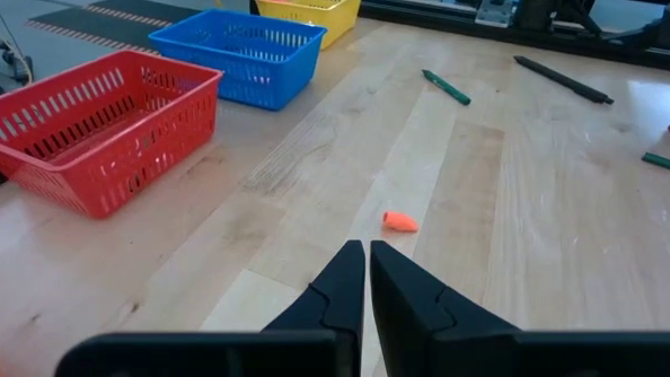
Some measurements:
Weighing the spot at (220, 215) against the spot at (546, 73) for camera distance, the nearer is the spot at (220, 215).
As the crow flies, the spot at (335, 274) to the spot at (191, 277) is 0.16 meters.
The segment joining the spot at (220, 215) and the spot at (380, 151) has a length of 0.15 meters.
